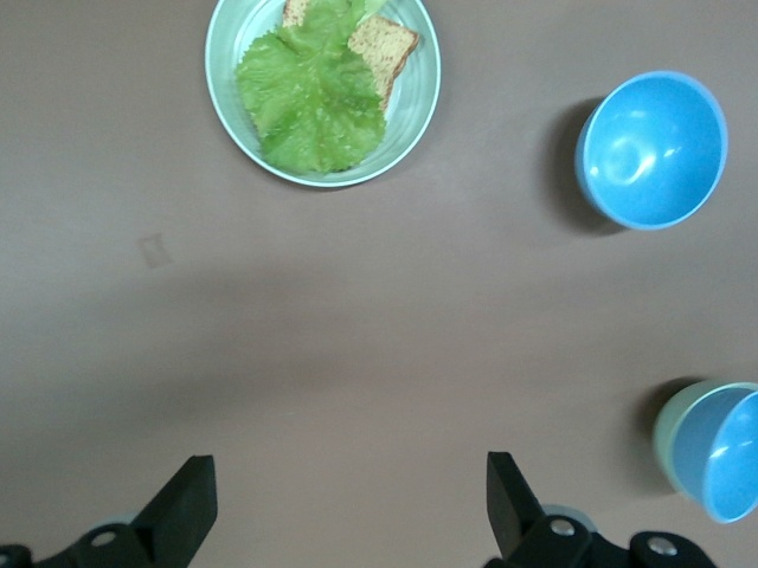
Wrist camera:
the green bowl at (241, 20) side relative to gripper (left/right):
left
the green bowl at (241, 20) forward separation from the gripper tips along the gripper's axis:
24.7 cm
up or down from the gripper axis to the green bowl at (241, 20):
up
